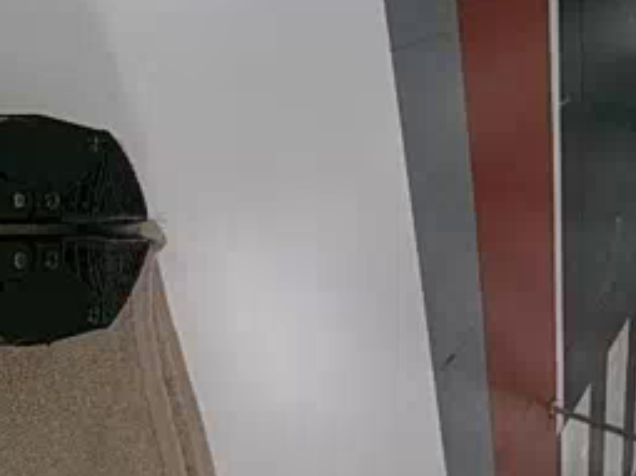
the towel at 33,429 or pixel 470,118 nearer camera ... The towel at 33,429.
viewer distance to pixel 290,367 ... 335 mm.
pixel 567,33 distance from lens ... 2662 mm.
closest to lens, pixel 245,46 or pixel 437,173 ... Pixel 245,46.
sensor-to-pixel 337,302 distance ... 359 mm.
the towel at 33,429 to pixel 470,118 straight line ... 2041 mm.
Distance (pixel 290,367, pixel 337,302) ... 53 mm.
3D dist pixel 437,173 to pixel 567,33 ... 1349 mm.
